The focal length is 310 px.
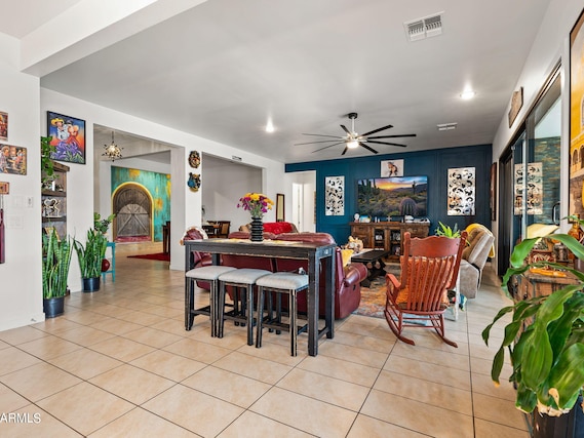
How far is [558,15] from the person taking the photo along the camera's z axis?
2.39 meters

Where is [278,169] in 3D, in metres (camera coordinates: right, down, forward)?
(-0.44, -1.62, 10.22)

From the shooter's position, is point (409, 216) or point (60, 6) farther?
point (409, 216)

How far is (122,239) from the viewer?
32.6 ft

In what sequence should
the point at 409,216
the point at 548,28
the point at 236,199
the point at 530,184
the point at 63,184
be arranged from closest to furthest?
the point at 548,28 < the point at 530,184 < the point at 63,184 < the point at 409,216 < the point at 236,199

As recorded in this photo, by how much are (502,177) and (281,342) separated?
541 centimetres

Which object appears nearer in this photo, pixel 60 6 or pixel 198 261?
pixel 60 6

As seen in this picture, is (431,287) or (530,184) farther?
(530,184)

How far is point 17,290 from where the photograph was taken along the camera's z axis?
3319 millimetres

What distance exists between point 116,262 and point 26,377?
6083mm

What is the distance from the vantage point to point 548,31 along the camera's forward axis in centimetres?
267

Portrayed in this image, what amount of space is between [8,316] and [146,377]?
7.03 ft

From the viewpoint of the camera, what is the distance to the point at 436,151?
8.17 meters

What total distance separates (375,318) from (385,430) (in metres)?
1.92

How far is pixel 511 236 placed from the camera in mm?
4766

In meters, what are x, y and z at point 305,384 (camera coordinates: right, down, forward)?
(0.09, 1.15, 2.16)

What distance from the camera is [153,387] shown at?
212cm

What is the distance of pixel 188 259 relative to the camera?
11.0 ft

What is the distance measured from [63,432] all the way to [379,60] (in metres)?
4.15

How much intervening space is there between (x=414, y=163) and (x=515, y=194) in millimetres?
4084

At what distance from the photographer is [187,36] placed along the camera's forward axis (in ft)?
10.1

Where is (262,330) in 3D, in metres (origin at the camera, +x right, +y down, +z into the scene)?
(-0.29, 1.09, 3.04)

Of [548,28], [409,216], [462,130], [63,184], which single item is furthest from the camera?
[409,216]
